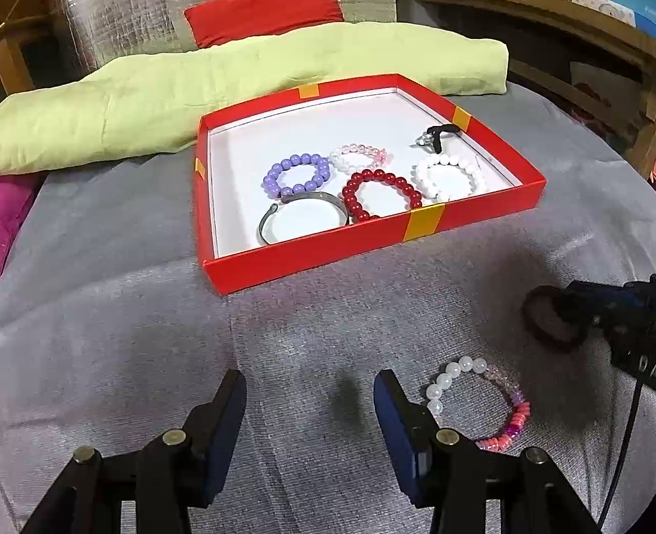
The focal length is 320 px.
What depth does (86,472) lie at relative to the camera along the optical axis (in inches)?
1.90

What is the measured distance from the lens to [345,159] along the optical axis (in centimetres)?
26.1

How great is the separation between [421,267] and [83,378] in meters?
0.23

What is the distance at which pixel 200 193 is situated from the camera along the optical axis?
8.92 inches

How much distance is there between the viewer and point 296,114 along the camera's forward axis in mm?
351

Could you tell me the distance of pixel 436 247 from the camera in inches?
7.95

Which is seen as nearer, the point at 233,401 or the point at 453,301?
the point at 233,401

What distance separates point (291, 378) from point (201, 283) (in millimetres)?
95

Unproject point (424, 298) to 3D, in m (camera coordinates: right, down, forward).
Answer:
(0.056, 0.018, 0.176)

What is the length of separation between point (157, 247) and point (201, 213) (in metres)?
0.06

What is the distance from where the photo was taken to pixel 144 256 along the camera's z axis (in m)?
0.22

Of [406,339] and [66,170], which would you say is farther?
[66,170]

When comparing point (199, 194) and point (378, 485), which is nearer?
point (378, 485)

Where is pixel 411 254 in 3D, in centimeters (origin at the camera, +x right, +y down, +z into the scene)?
(5.4, -0.9, 19.9)

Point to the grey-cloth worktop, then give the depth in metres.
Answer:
[114,335], 0.174 metres

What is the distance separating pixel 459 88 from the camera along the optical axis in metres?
0.41

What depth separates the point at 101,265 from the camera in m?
0.22

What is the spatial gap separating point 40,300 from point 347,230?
0.923 ft
